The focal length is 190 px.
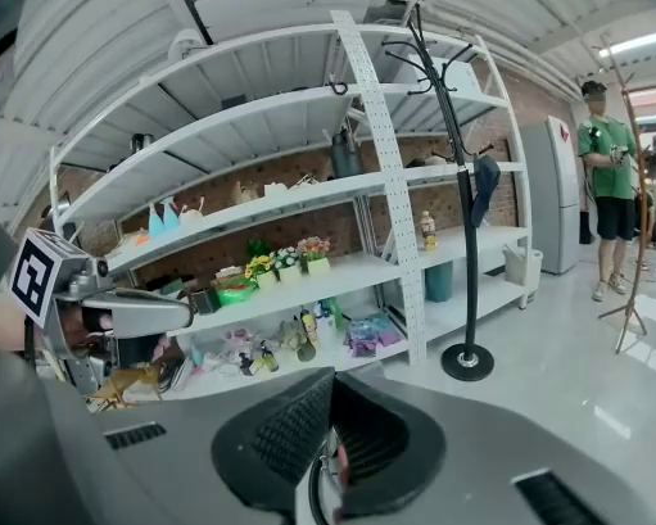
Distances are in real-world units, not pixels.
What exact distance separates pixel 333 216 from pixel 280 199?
0.724m

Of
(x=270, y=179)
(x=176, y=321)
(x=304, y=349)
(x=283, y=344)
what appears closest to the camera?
(x=176, y=321)

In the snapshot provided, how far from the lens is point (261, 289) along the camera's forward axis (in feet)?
3.478

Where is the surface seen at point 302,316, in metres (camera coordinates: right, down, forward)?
(-0.177, 0.365, 1.278)

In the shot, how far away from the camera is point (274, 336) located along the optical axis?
53.34 inches

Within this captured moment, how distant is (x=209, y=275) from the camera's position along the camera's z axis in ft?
4.624

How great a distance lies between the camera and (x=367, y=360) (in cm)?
91.4

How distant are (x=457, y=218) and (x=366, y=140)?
3.426 ft

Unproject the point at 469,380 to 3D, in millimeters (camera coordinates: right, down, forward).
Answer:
(700, 581, 725)

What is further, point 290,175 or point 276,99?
point 290,175

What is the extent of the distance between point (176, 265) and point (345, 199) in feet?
4.674

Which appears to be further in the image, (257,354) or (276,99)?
(257,354)

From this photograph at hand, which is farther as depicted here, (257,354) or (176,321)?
(257,354)

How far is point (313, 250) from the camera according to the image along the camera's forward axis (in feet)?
3.311

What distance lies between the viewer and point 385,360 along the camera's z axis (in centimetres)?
107.3

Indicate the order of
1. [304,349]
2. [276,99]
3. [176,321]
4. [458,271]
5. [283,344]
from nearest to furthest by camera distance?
1. [176,321]
2. [276,99]
3. [304,349]
4. [283,344]
5. [458,271]

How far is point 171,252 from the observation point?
132.7 cm

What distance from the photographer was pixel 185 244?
1.321 m

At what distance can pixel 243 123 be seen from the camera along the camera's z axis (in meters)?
0.757

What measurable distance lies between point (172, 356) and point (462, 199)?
78.42 inches

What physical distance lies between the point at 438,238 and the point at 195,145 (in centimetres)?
154.4

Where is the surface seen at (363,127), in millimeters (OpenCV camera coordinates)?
(229, -901, 1145)

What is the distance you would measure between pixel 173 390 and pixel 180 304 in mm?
1343
